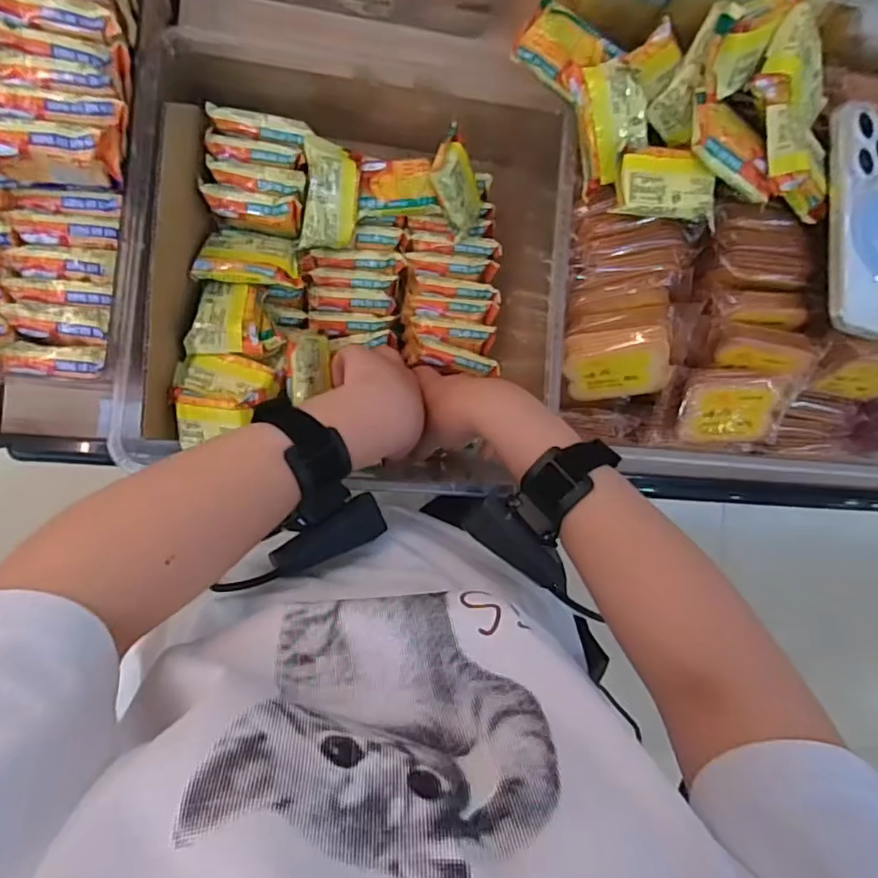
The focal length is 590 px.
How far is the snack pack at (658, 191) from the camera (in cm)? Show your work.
Edge pixels: (615, 187), (715, 187)
Physical size ≈ 6.6 cm
Size in the image = 715 - 615 = 100 px
Distance from the camera = focal length * physical size / size in the image = 590 * 6.6 / 100 = 38.9 cm
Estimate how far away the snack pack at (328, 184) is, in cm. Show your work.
Edge pixels: (312, 133), (307, 249)
Physical size ≈ 9.4 cm
Size in the image = sqrt((312 - 307)^2 + (249 - 133)^2) = 116 px
Distance from the camera = focal length * physical size / size in the image = 590 * 9.4 / 116 = 47.8 cm
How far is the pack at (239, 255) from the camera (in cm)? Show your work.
Edge pixels: (190, 271), (301, 280)
Physical size ≈ 9.0 cm
Size in the image = sqrt((301 - 190)^2 + (280 - 271)^2) = 111 px
Distance from the camera = focal length * physical size / size in the image = 590 * 9.0 / 111 = 47.8 cm
